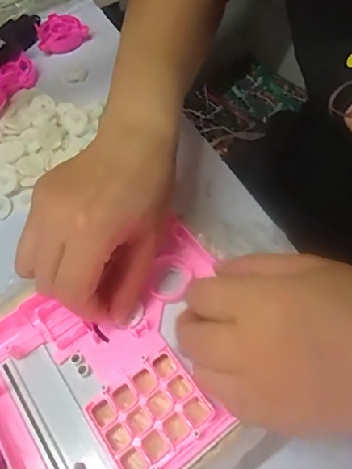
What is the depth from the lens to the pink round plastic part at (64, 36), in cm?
52.5
